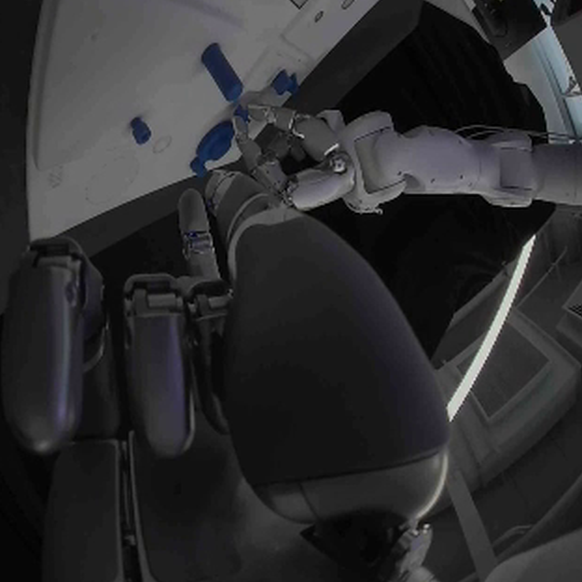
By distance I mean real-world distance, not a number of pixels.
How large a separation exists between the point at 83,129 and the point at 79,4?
72 millimetres

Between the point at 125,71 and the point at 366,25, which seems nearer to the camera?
the point at 125,71

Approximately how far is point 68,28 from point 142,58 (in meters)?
0.05

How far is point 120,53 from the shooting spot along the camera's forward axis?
0.09 meters

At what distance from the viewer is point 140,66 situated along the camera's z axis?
0.349ft

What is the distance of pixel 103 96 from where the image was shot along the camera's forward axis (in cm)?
10.0

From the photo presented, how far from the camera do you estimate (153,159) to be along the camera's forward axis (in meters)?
0.22

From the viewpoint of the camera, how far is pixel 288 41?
0.22 meters

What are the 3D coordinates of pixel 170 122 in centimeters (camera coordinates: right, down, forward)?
(-10.6, -12.0, 18.5)

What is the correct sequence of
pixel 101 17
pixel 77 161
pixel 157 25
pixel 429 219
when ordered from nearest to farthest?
pixel 101 17
pixel 157 25
pixel 77 161
pixel 429 219

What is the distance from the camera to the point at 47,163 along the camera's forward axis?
9.8 centimetres

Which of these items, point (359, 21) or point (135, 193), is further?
point (359, 21)

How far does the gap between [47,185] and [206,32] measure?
0.497 feet

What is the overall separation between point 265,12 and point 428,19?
1.38 meters

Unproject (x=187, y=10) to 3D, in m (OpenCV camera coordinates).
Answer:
(-0.056, -0.130, 0.099)

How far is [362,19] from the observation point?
0.30m

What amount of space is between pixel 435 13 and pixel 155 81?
5.079 feet

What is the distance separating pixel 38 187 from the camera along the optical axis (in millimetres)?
116

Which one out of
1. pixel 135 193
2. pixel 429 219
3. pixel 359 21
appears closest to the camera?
pixel 135 193

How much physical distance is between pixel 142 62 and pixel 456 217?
1356 mm

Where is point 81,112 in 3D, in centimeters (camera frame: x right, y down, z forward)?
(-12.0, -8.0, 9.6)

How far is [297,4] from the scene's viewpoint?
0.485 feet

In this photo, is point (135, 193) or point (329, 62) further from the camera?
point (329, 62)
